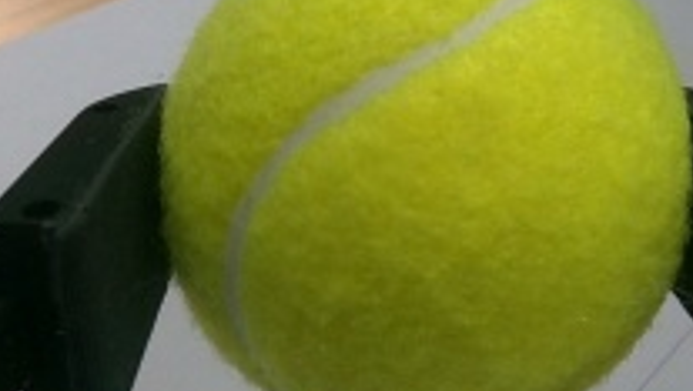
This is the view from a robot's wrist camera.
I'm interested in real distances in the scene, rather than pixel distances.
the spot at (102,155) → the spot at (677,138) length ... 70 mm.
d(the spot at (339,365), the spot at (65,202)) ... 35 mm.
Euclidean distance the spot at (189,175) to the spot at (634,369) ... 226 mm.
range to the spot at (677,138) ... 87 mm.
the spot at (225,228) camera distance ... 86 mm.
the spot at (102,155) depth value ... 88 mm.
